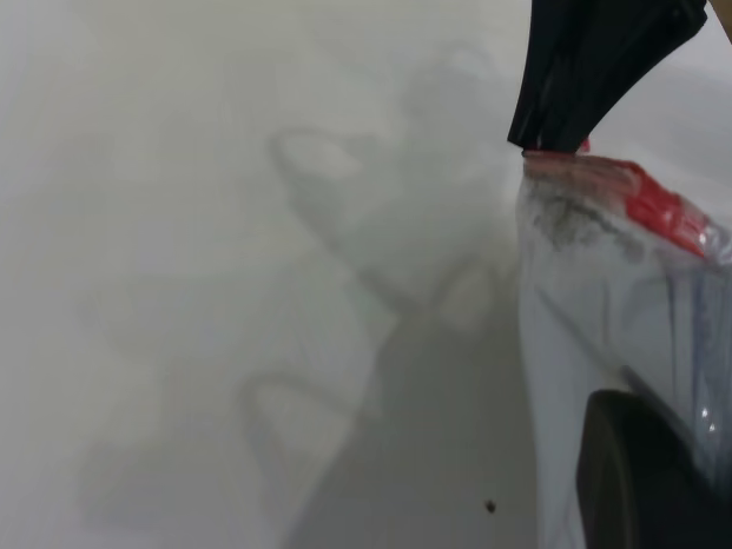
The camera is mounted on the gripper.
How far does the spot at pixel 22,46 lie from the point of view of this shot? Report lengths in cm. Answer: 36.6
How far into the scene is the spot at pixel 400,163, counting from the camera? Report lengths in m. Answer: 0.384
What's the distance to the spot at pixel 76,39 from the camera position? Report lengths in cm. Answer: 37.6
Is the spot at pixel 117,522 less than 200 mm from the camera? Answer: no
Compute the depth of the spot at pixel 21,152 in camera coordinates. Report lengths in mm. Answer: 327
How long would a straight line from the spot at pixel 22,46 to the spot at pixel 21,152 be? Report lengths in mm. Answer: 73
